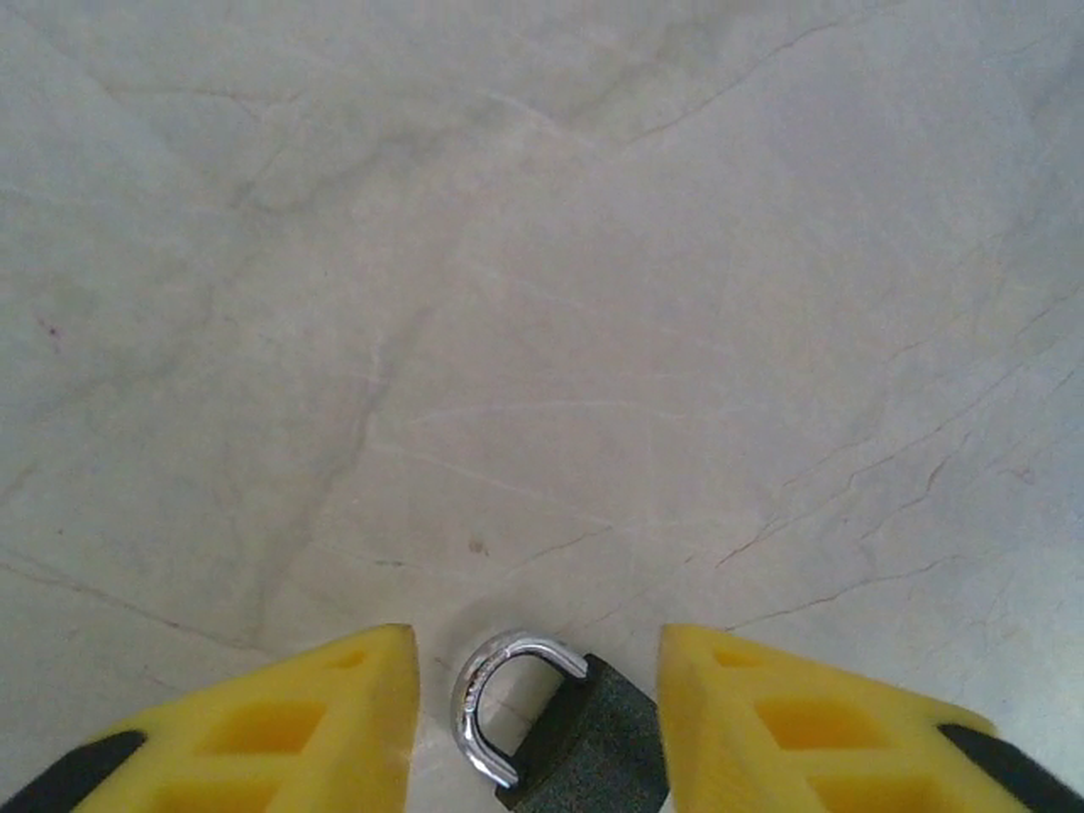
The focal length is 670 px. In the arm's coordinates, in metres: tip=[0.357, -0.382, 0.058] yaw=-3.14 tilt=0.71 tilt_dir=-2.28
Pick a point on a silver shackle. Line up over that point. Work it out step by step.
Silver shackle: at (502, 647)
Spot straight below the gripper: (444, 609)
Error right in the image ≈ 0.011 m
Error up in the image ≈ -0.009 m
Image right, in the arm's axes = (cos(yaw), sin(yaw)) = (cos(-3.14), sin(-3.14)) = (-1.000, -0.002)
Image up, in the arm's axes = (-sin(yaw), cos(yaw)) = (0.002, -1.000)
Move = error right × image right + error up × image up = 0.011 × (-1.000, -0.002) + (-0.009) × (0.002, -1.000) = (-0.011, 0.009) m
Target = tip + move = (0.357, -0.382) + (-0.011, 0.009) = (0.346, -0.373) m
Length of the move = √((-0.011)² + 0.009²) = 0.014 m
Lined up already (within 0.02 m)? 0.014 < 0.02, so yes
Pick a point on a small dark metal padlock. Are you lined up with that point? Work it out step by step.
Small dark metal padlock: at (588, 757)
Spot straight below the gripper: (444, 609)
Error right in the image ≈ 0.023 m
Error up in the image ≈ -0.028 m
Image right, in the arm's axes = (cos(yaw), sin(yaw)) = (cos(-3.14), sin(-3.14)) = (-1.000, -0.002)
Image up, in the arm's axes = (-sin(yaw), cos(yaw)) = (0.002, -1.000)
Move = error right × image right + error up × image up = 0.023 × (-1.000, -0.002) + (-0.028) × (0.002, -1.000) = (-0.023, 0.028) m
Target = tip + move = (0.357, -0.382) + (-0.023, 0.028) = (0.334, -0.354) m
Length of the move = √((-0.023)² + 0.028²) = 0.036 m
Lined up (within 0.02 m)? 0.036 ≥ 0.02, so no
